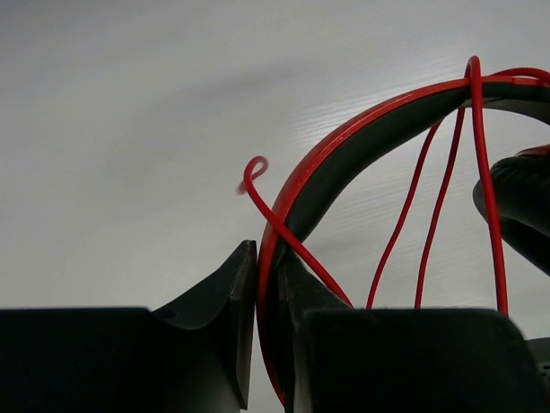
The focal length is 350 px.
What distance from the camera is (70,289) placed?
38.5 cm

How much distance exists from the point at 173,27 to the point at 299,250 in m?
0.378

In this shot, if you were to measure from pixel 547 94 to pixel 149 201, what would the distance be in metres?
0.357

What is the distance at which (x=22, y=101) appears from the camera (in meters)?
0.404

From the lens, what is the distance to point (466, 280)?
36.1 cm

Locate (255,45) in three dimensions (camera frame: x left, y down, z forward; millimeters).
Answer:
(22, -180, 393)

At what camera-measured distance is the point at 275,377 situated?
0.113 meters

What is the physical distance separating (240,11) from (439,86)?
347 mm

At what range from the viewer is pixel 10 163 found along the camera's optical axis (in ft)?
1.311

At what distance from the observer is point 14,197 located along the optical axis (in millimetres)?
396

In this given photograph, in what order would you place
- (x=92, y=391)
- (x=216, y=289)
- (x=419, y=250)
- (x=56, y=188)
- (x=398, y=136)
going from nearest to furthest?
1. (x=92, y=391)
2. (x=216, y=289)
3. (x=398, y=136)
4. (x=419, y=250)
5. (x=56, y=188)

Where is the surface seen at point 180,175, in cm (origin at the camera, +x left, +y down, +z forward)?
(10.3, -3.4, 38.7)

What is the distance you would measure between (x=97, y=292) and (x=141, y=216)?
3.75 inches

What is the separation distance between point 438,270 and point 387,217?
0.252ft

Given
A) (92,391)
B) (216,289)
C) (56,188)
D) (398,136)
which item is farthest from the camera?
(56,188)

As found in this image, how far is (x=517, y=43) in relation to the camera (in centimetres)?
37.5

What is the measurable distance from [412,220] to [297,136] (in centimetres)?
15.2

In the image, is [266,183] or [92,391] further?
[266,183]

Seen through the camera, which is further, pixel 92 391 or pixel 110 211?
pixel 110 211

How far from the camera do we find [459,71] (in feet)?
1.236

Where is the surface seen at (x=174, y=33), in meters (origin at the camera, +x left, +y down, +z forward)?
(0.114, -0.196, 0.400)

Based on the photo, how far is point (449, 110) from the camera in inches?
4.68

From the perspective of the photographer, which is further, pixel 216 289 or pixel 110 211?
pixel 110 211
